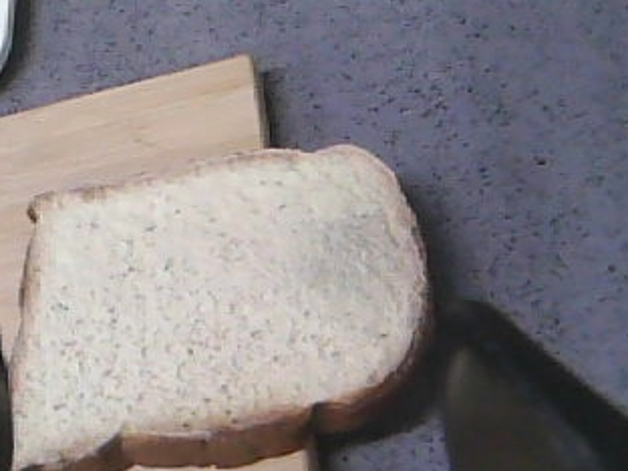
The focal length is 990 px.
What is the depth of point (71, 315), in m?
0.329
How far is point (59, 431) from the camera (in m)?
0.300
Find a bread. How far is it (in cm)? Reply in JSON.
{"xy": [224, 310], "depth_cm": 31.3}
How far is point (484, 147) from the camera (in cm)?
36.9
